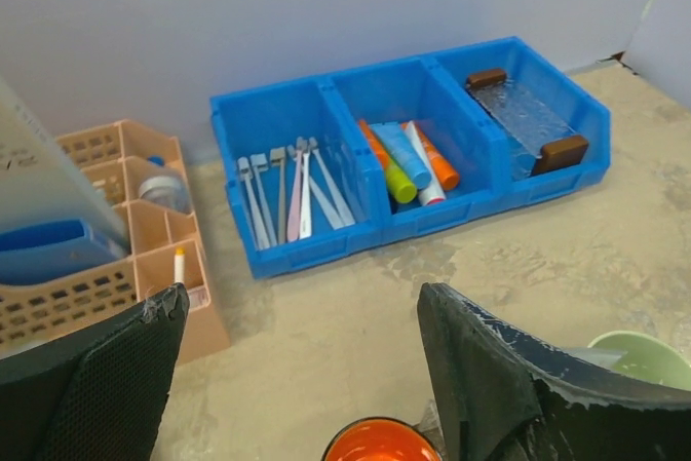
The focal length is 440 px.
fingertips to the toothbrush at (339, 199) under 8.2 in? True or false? false
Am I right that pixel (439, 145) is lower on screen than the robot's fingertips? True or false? false
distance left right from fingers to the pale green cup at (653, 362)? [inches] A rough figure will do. right by 10
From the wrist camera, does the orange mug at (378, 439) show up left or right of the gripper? right
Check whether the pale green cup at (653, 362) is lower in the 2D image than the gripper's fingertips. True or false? true
